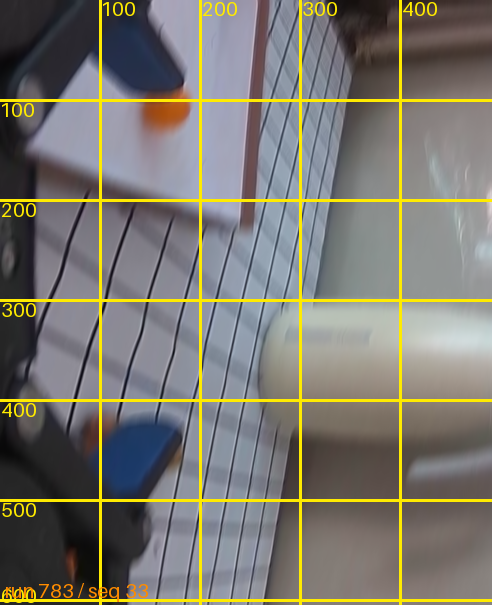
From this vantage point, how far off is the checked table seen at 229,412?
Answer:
45.7 cm
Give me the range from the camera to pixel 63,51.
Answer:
6.3 cm
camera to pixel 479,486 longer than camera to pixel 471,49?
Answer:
nope
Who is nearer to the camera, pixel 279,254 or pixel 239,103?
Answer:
pixel 239,103
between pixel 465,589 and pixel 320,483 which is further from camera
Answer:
pixel 320,483
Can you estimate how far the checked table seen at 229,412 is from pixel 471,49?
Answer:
71.3 cm
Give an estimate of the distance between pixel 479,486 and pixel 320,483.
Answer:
18.0 cm
